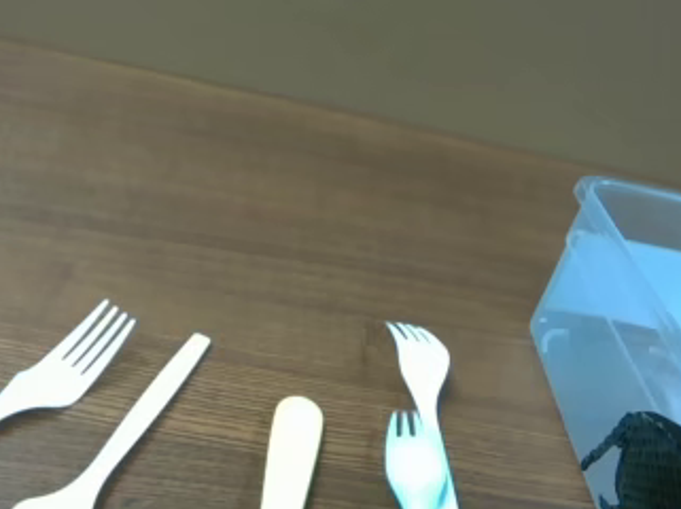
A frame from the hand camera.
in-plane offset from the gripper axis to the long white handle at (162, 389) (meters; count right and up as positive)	-0.06, -0.14
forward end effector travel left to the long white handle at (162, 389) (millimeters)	173
